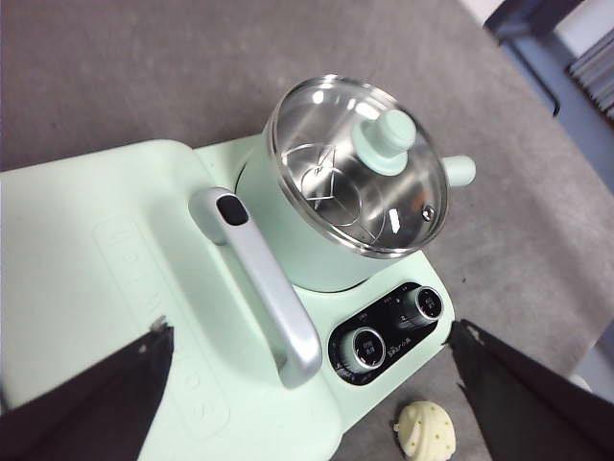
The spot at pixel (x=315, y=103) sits 36 cm from the camera.
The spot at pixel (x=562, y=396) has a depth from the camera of 8 cm.
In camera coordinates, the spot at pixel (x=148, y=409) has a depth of 11 cm.
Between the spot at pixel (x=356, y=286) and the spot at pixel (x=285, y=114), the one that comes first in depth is the spot at pixel (x=285, y=114).
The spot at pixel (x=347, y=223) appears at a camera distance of 36 cm.
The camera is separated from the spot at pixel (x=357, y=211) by 36 cm.
